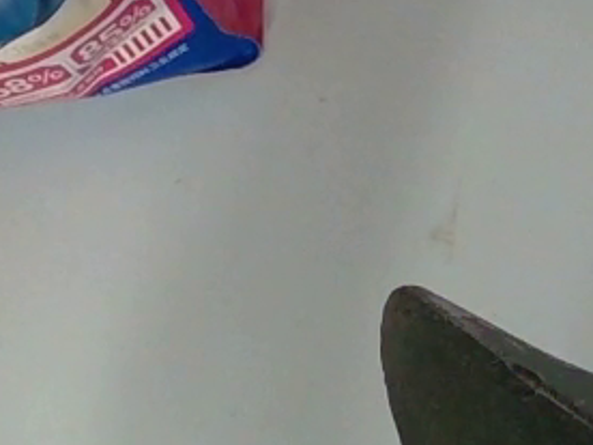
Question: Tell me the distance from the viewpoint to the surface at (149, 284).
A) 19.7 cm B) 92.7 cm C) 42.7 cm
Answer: C) 42.7 cm

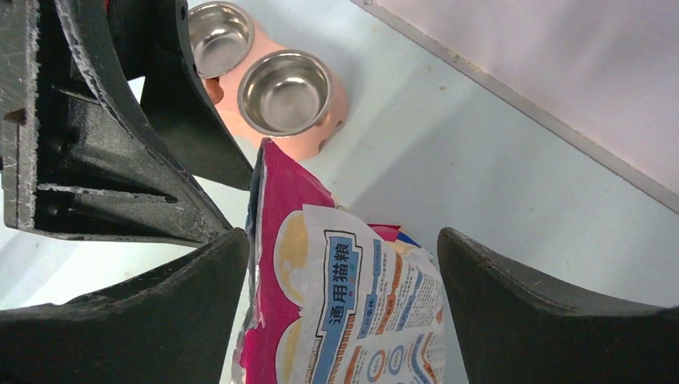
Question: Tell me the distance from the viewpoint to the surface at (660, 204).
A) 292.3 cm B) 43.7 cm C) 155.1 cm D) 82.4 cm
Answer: B) 43.7 cm

